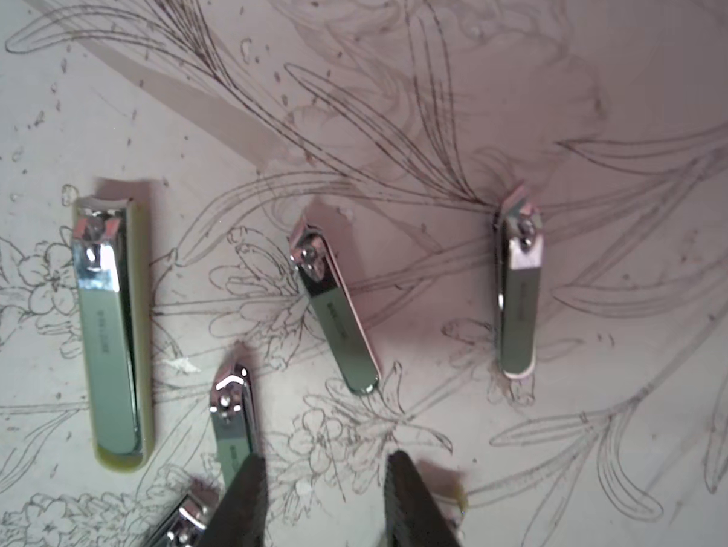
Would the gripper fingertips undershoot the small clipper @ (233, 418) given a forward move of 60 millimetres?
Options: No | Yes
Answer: No
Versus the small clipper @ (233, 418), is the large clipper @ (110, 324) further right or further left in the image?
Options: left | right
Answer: left
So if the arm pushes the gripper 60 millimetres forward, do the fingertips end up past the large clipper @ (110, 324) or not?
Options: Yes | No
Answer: Yes
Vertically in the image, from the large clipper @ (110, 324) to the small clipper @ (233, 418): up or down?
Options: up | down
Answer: down
